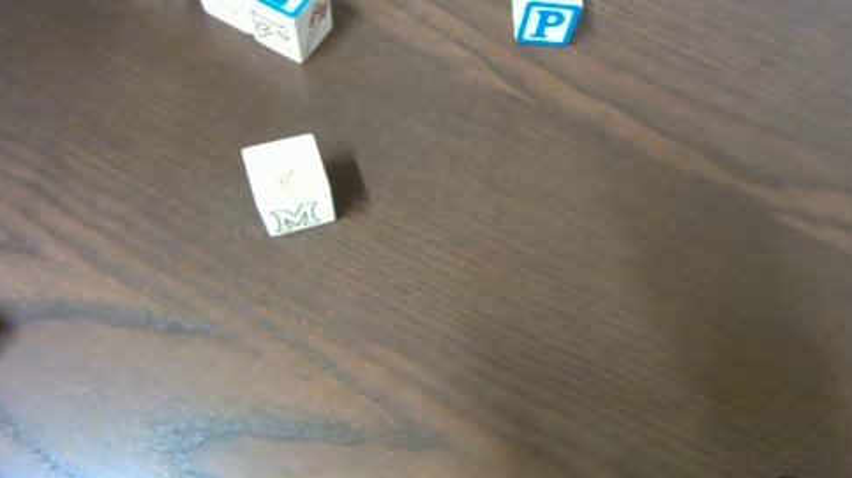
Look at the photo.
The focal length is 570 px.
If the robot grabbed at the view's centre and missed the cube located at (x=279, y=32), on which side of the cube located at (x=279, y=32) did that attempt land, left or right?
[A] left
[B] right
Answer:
[B] right
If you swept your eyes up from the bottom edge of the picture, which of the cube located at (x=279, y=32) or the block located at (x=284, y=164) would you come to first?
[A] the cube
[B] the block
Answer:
[B] the block
